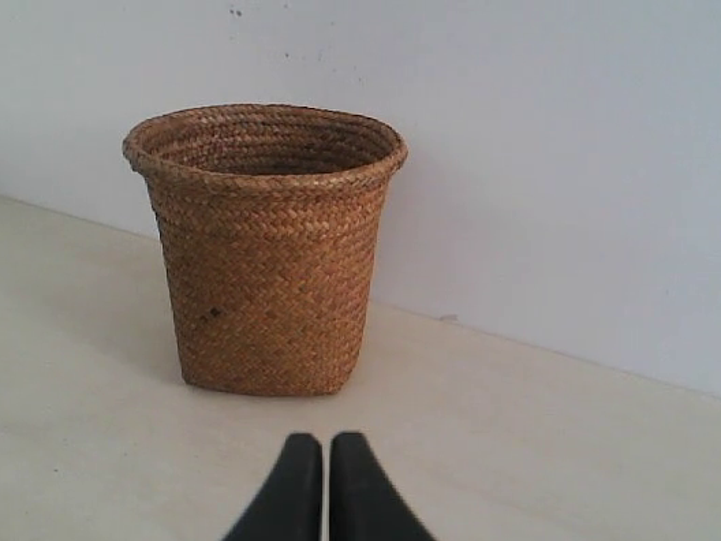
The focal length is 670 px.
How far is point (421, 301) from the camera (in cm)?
80.1
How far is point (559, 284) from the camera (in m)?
0.71
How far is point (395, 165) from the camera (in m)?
0.58
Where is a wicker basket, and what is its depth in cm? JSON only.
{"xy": [269, 191], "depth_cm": 52.8}
